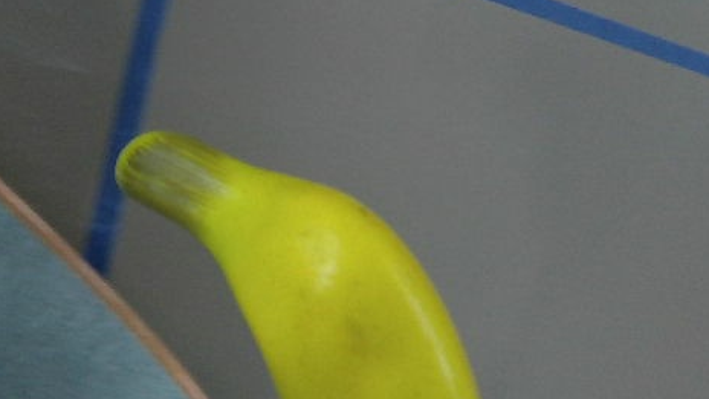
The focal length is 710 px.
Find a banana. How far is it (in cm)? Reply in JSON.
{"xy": [347, 320], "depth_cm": 13.8}
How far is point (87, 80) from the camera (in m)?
0.27
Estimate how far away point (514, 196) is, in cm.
32.2
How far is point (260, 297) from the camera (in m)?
0.15
